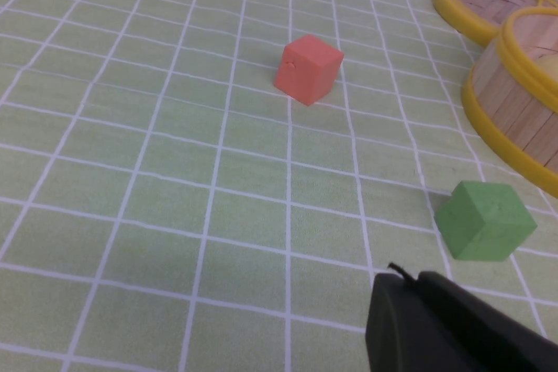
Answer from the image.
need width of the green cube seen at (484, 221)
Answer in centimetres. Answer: 5.4 centimetres
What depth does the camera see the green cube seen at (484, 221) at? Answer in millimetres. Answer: 264 millimetres
